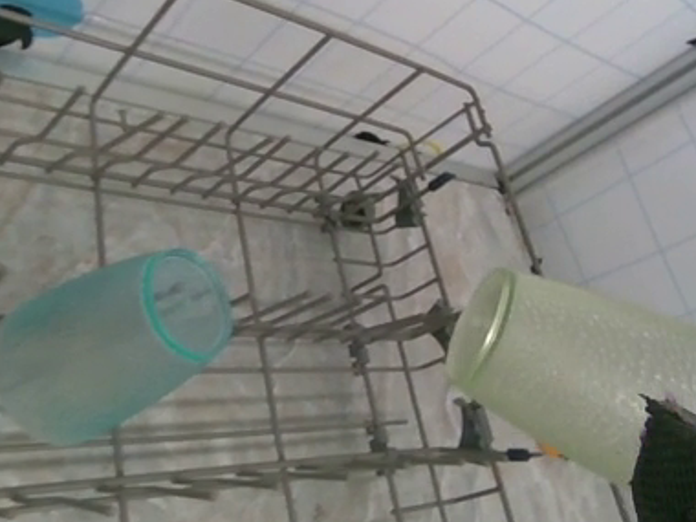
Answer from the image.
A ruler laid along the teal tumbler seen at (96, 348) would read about 115 millimetres.
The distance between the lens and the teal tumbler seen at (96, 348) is 309 millimetres.
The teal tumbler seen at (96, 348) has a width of 67 millimetres.
